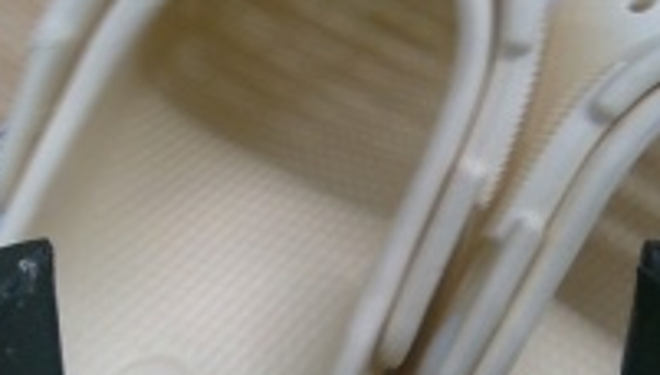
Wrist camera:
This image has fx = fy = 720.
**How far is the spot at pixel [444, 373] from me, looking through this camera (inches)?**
4.7 in from the camera.

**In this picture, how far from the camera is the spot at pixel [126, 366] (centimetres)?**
I'd estimate 14.6 cm.

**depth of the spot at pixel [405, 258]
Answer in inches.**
Estimated at 4.8 in.

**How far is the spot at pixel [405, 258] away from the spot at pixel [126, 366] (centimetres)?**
I'd say 6.5 cm.

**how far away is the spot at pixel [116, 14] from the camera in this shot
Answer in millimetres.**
I'd say 134 mm.

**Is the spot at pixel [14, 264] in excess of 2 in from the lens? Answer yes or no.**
Yes

